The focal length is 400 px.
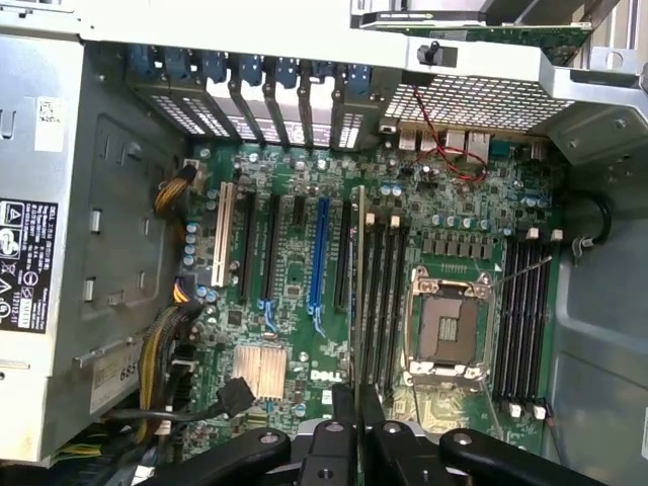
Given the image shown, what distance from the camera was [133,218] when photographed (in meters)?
0.263

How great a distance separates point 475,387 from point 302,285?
0.170m

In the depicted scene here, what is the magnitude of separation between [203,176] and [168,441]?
226 millimetres

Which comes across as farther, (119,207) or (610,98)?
(119,207)

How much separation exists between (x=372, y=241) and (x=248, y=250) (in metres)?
0.105

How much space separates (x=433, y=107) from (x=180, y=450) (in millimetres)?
342

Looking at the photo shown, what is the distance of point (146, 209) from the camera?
0.281 metres

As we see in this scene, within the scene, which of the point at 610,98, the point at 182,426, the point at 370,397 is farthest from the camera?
the point at 182,426

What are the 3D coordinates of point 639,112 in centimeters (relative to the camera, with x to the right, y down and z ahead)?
(16.7, -7.1, 20.8)

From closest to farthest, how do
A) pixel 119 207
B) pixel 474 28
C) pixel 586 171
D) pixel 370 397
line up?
pixel 370 397
pixel 119 207
pixel 474 28
pixel 586 171

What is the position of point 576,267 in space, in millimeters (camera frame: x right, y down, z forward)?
(211, 17, 328)

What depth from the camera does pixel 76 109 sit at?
0.194m

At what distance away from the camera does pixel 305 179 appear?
0.344 metres

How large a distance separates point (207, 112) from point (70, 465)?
257 millimetres

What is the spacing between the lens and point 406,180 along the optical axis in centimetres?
34.4

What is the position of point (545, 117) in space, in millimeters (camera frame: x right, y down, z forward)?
(156, -91, 276)

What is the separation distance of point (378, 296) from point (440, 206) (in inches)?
3.73

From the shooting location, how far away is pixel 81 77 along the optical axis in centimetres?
19.4

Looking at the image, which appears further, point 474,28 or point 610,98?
point 474,28

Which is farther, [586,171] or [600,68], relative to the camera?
[586,171]

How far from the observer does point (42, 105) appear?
0.193 metres

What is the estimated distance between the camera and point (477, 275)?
344 millimetres

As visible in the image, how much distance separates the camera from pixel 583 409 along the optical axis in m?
0.298
